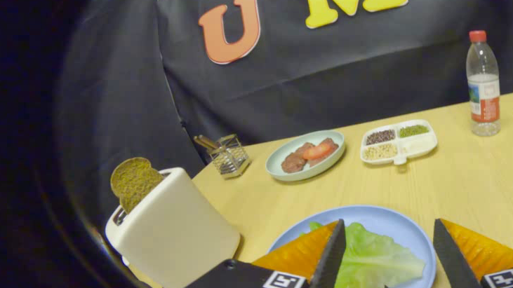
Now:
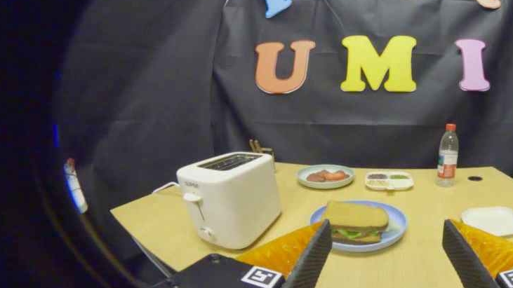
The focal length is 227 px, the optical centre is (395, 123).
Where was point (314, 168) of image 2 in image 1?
[293, 144]
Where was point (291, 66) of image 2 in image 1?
[241, 23]
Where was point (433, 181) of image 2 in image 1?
[467, 128]
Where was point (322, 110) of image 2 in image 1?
[293, 60]
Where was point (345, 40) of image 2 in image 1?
out of view
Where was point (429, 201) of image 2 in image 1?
[470, 175]
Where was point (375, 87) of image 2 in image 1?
[351, 11]
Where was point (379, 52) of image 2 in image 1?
out of view
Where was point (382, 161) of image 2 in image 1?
[390, 105]
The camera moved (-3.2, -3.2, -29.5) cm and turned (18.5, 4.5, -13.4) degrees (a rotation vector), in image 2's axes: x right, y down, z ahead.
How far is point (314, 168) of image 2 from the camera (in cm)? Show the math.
Same point in image 1: (293, 144)
Lens distortion: too large to triangulate
Estimated depth ≈ 81.0 cm
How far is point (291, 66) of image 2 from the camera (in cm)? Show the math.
Same point in image 1: (241, 23)
Lens distortion: too large to triangulate
Estimated depth ≈ 100.7 cm
